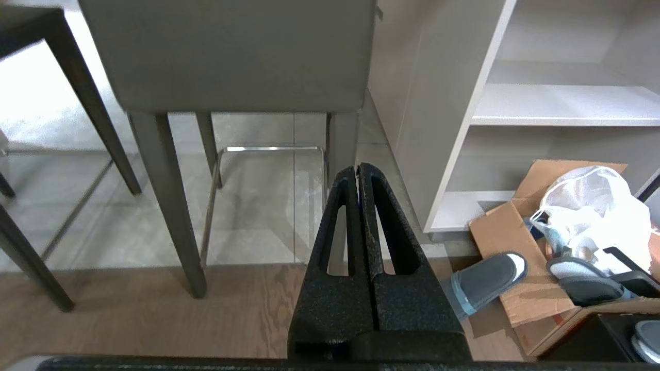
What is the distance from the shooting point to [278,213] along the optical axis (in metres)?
1.10

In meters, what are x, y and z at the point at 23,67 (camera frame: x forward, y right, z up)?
(1.792, -1.710, 0.652)

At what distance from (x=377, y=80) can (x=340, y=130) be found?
0.96m

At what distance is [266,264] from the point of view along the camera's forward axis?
95.0 cm

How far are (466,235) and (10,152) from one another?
1687 mm

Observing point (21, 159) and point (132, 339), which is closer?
point (132, 339)

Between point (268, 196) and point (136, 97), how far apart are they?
0.69 meters

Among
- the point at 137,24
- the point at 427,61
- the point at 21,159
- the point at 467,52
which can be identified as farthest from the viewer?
the point at 21,159

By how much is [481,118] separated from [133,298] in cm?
94.6

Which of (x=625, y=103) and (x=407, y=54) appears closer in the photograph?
(x=625, y=103)

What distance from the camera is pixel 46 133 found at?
4.444 feet

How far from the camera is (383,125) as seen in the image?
4.426ft

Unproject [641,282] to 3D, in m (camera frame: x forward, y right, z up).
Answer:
(0.640, 0.594, -0.187)

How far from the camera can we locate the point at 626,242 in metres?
0.75

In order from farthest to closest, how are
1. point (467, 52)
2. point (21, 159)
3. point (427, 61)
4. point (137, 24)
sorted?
point (21, 159) > point (427, 61) > point (467, 52) > point (137, 24)

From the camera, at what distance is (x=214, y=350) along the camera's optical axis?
0.76m

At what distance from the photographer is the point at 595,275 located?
1.992 ft

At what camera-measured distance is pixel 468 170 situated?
1159 mm

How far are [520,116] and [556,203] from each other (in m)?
0.25

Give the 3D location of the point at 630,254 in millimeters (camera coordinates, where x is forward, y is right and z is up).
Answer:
(735, 660, -152)

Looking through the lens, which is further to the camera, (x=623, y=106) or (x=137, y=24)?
(x=623, y=106)

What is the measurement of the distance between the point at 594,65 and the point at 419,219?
27.61 inches

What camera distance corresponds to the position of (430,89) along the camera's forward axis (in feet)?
2.83
